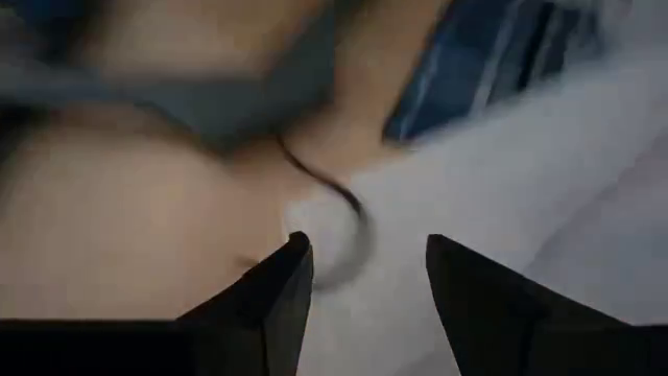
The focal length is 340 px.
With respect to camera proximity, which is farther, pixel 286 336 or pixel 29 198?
pixel 29 198

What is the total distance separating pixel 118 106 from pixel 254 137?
0.295 ft

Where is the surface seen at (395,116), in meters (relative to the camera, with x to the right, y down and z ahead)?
(0.030, -0.038, 0.171)

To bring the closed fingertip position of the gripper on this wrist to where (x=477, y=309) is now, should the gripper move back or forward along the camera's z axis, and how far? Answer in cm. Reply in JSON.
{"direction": "back", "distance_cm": 3.6}

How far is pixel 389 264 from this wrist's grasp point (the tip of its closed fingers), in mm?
34

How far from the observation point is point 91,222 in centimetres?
16.4

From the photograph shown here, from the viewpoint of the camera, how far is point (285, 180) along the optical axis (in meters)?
0.162

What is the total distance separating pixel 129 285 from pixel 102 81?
13.3 centimetres

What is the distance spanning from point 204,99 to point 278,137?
53 millimetres

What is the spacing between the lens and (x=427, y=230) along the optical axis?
0.474 feet

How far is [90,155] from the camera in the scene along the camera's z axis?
0.593 ft

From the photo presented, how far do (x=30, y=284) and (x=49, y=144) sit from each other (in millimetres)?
80

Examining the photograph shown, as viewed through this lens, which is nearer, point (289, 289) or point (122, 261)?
point (289, 289)

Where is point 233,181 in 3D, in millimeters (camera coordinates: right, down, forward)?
(-50, -5, 164)

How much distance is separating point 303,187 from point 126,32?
0.171 metres

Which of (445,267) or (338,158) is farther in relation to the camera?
(338,158)

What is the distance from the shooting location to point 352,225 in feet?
0.490

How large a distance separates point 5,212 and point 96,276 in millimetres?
69

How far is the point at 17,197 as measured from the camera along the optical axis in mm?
175

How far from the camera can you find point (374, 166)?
161mm

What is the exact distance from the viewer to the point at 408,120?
6.65 inches

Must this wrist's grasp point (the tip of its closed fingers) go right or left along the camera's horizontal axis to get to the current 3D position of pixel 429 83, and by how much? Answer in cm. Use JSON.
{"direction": "right", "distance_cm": 3.9}

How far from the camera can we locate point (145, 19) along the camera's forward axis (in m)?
0.223

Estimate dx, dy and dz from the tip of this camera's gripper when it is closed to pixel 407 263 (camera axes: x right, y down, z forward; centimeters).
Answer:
(1.9, 1.1, 3.0)

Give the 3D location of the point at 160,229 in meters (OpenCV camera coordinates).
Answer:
(-0.083, 0.018, 0.158)
